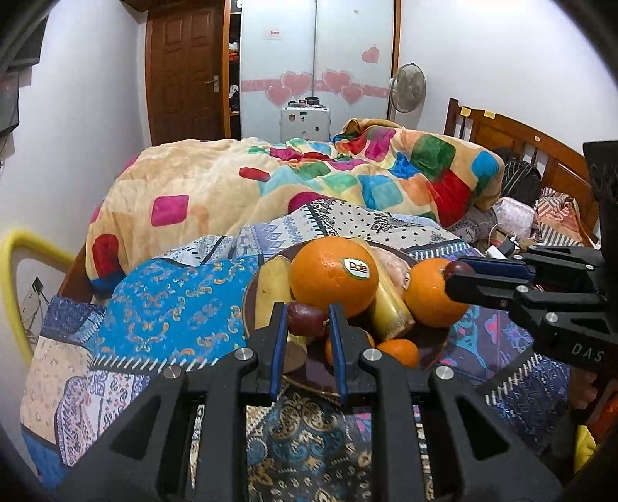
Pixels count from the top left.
> i need the depth for the surface at (x=334, y=323)
Answer in cm.
9.9 centimeters
> Is the camera closer to the surface at (x=143, y=286) than to the surface at (x=425, y=117)?
yes
> In this picture, how far from the camera is the fruit plate at (x=433, y=339), in cm?
17.2 centimeters
> Estimate the distance from the camera to the surface at (x=140, y=137). Answer in cm.
184.5 centimeters
> What is the distance between the camera and the surface at (x=373, y=263), in cm?
16.8 centimeters
> Which of the surface at (x=489, y=205) and the surface at (x=253, y=213) is at the front, depth-wise?
the surface at (x=253, y=213)
